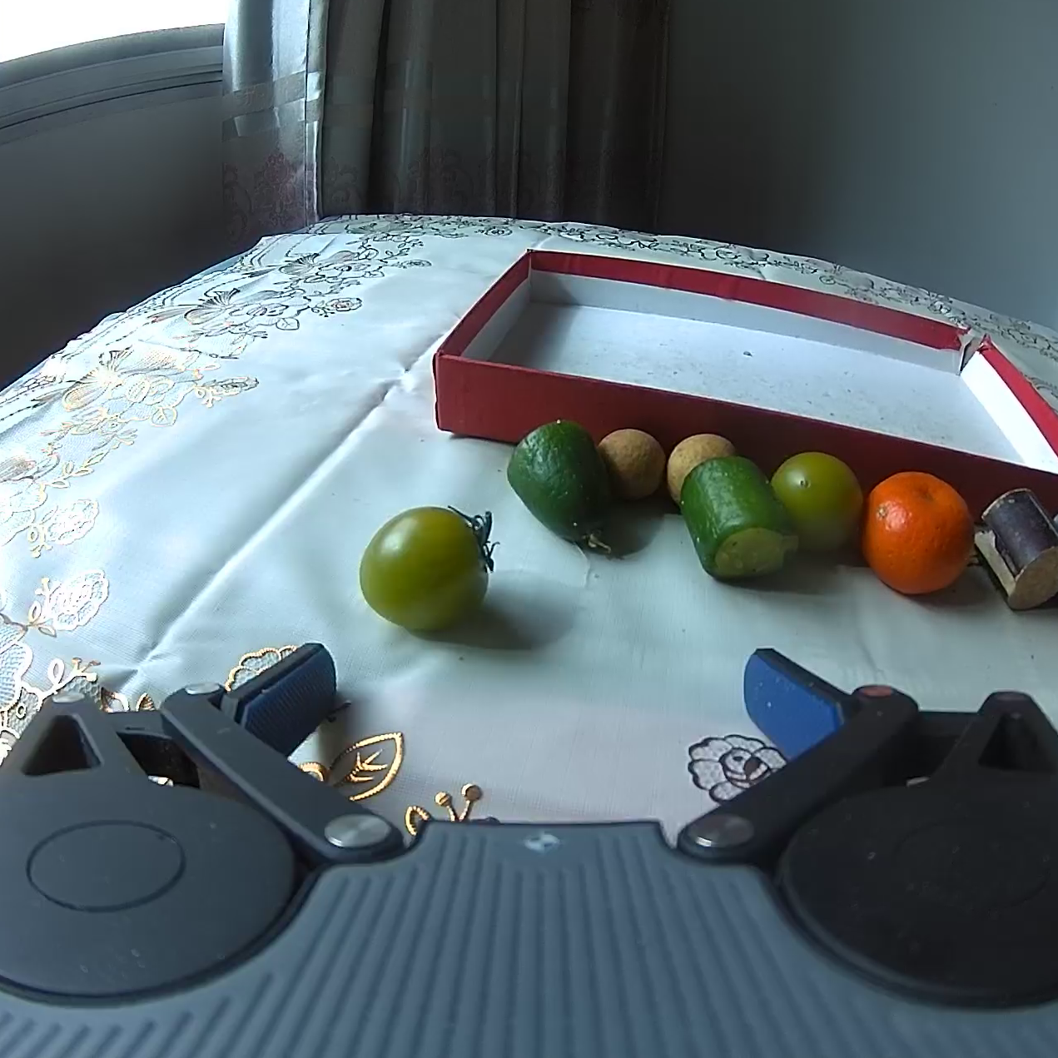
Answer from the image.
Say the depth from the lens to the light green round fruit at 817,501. 18.8 cm
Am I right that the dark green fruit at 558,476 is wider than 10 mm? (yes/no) Yes
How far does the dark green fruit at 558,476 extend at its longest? 4.5 cm
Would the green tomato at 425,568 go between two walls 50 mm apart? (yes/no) Yes
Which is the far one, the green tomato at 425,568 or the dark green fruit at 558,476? The dark green fruit
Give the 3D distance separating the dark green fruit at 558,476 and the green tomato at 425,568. 5.9 cm
